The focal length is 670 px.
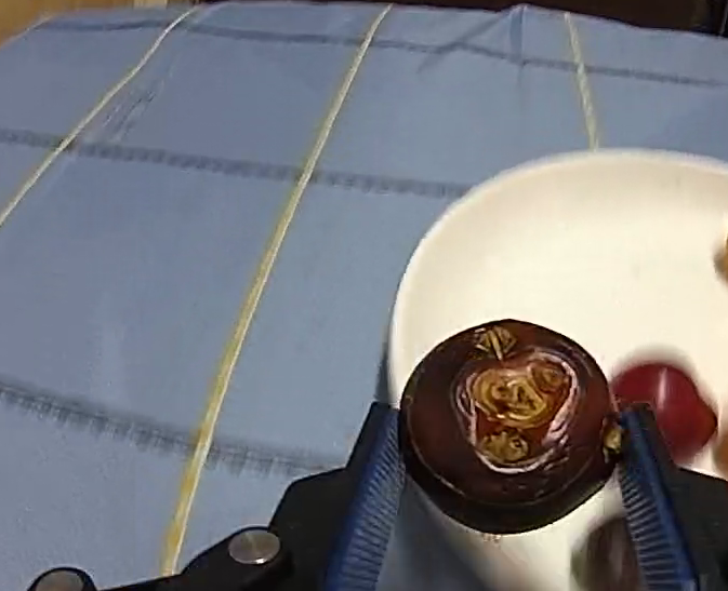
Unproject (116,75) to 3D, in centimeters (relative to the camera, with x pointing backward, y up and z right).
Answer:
(-43.4, 15.1, -18.3)

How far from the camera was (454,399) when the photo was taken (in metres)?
0.113

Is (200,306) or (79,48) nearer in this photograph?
(200,306)

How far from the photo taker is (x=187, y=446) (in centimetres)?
23.1

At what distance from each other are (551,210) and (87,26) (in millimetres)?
432

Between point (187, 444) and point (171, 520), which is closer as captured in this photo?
point (171, 520)

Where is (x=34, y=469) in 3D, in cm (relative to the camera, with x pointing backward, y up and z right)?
(-22.1, -6.4, -12.6)

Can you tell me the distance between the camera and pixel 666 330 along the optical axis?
259mm

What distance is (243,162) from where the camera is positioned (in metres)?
0.357

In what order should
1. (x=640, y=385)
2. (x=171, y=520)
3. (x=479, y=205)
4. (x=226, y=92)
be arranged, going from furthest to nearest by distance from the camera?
(x=226, y=92) > (x=479, y=205) > (x=171, y=520) > (x=640, y=385)

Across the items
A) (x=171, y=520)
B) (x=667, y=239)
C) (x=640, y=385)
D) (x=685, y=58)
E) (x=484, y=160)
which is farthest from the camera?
(x=685, y=58)

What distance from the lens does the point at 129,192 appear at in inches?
13.28

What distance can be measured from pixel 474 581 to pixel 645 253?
0.176 meters

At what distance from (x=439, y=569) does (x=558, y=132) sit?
0.279 metres

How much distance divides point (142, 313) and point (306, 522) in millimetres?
210

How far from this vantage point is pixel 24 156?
1.191 feet

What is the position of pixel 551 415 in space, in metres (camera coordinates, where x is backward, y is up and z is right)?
(-0.108, -0.020, 0.031)

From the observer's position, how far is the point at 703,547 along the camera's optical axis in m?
0.071

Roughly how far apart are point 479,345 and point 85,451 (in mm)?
173

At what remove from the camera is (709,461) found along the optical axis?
208mm

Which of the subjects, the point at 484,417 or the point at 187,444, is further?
the point at 187,444

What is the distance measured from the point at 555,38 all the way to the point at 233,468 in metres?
0.413

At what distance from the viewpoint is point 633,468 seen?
0.100m
